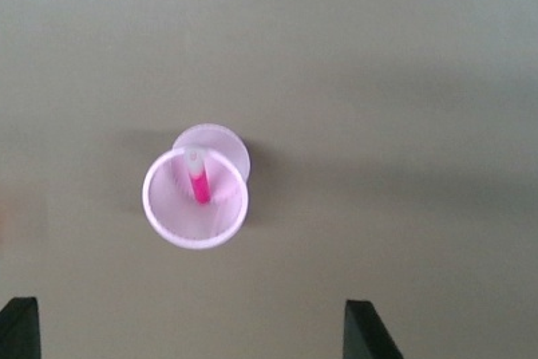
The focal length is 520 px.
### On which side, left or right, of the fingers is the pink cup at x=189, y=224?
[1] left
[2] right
[1] left

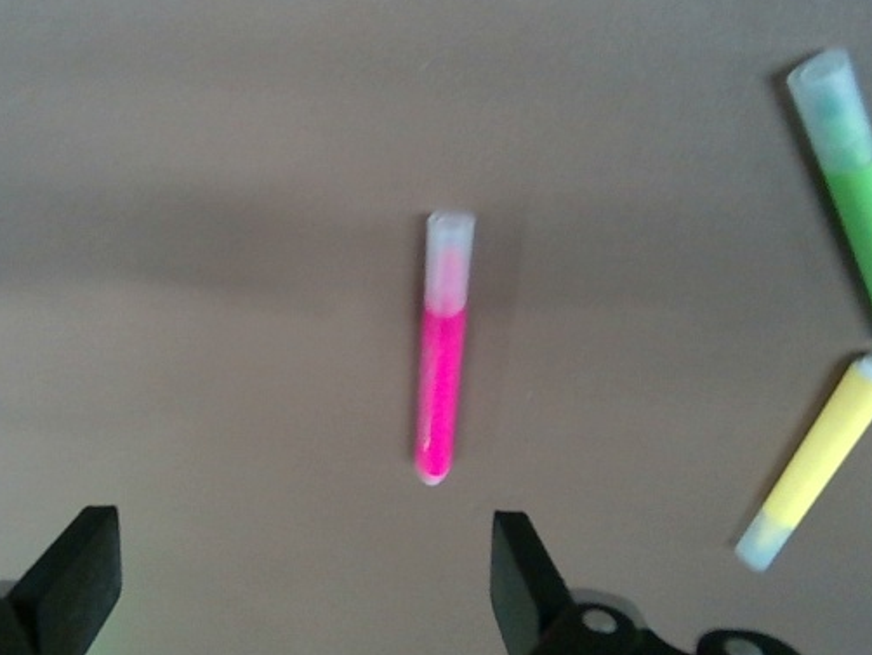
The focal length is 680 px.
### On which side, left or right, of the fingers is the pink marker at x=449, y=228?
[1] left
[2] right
[2] right

